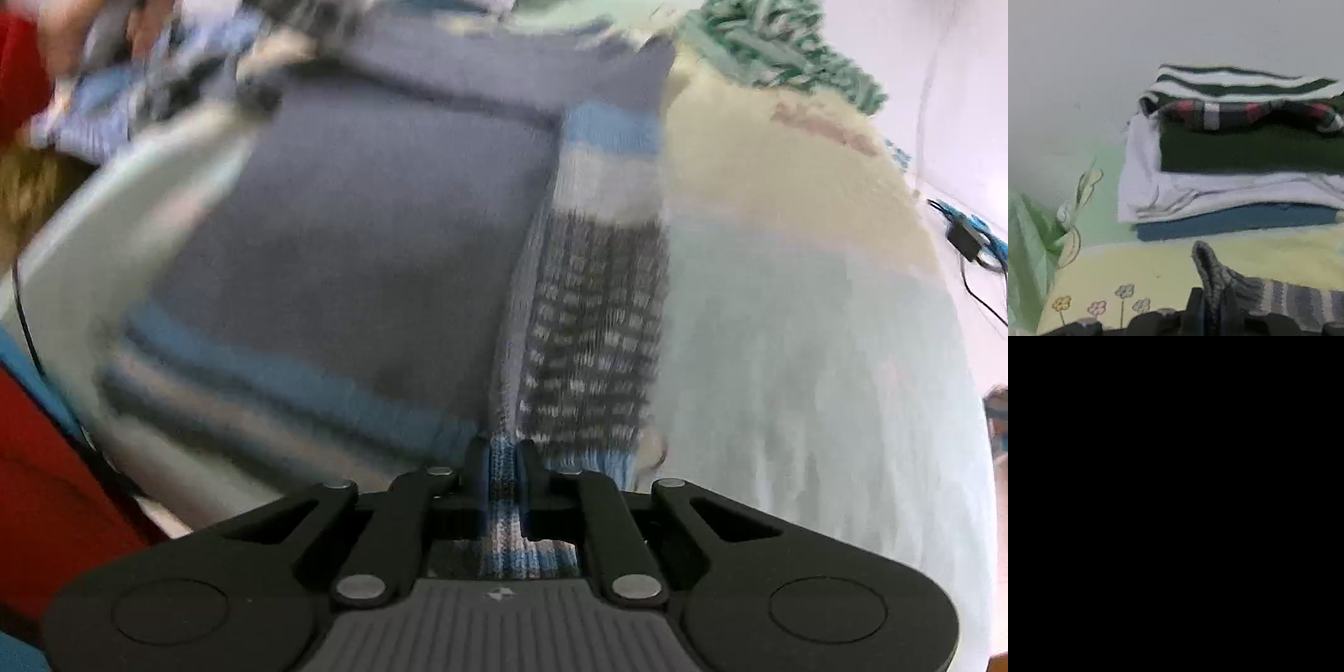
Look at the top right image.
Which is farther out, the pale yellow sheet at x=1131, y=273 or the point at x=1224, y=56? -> It would be the point at x=1224, y=56.
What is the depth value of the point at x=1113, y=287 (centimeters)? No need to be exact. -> Its depth is about 32 centimeters.
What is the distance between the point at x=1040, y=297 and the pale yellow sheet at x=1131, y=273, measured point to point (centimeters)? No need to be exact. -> Approximately 21 centimeters.
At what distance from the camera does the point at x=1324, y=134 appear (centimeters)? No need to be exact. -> Close to 33 centimeters.
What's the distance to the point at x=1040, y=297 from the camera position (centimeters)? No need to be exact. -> Approximately 46 centimeters.
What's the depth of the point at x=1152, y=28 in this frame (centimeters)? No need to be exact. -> Estimated at 50 centimeters.
